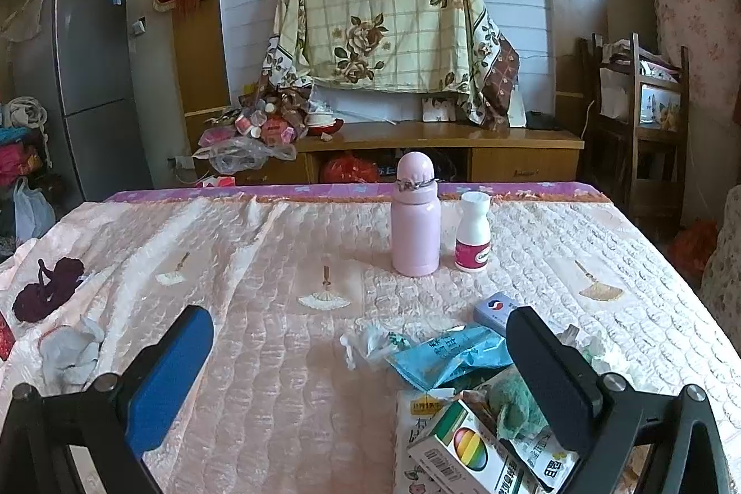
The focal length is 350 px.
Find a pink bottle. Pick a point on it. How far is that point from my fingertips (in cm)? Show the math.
Where the fingertips would meet: pixel (356, 300), depth ≈ 13.1 cm
Pink bottle: pixel (414, 215), depth ≈ 43.8 cm
Ahead = object depth − fingertip depth = 43.8 − 13.1 = 30.7 cm
Right of the fingertips ≈ 7.4 cm
Down from the fingertips ≈ -2.8 cm
Straight-line distance = √(ahead² + right² + down²) = √(30.7² + 7.4² + (-2.8)²) = 31.7 cm
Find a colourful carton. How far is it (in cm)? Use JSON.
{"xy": [475, 458], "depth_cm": 16.7}
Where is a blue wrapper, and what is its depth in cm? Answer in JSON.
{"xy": [448, 356], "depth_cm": 29.0}
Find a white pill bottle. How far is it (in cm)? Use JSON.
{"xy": [475, 239], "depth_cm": 45.0}
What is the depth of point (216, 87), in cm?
175.8
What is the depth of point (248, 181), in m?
1.518
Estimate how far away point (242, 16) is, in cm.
157.9
